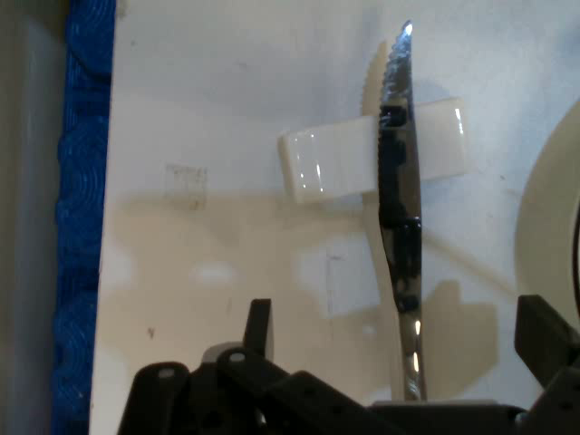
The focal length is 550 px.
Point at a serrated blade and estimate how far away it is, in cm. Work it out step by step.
Pixel: (400, 188)
Edge pixels: (395, 42), (404, 395)
Size in pixels = √((404 − 395)² + (395 − 42)²) = 353 px
Physical size ≈ 15.6 cm
Depth = focal length × physical size ÷ size in pixels = 550 × 15.6 ÷ 353 = 24.3 cm
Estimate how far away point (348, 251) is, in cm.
24.8
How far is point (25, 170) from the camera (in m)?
0.441
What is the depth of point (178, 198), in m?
0.253
